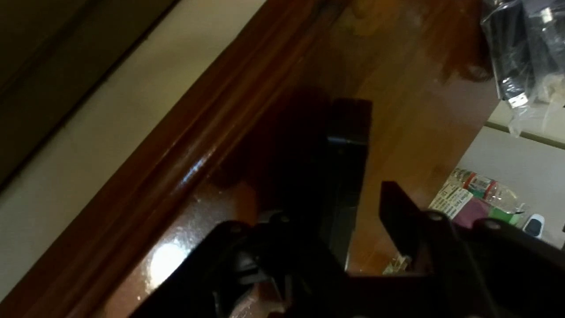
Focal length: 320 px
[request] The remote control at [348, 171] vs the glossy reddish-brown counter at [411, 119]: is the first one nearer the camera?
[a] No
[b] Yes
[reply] [b] Yes
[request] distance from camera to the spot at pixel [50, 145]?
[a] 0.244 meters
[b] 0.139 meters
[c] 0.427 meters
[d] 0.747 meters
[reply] [c] 0.427 meters
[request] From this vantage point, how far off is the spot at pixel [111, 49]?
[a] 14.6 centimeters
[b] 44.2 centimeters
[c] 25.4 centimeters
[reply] [b] 44.2 centimeters
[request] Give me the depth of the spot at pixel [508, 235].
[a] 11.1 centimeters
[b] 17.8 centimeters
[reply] [a] 11.1 centimeters
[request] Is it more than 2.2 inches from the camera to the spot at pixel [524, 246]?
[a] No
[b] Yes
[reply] [b] Yes
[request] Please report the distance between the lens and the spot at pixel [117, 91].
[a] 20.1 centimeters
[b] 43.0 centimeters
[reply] [b] 43.0 centimeters
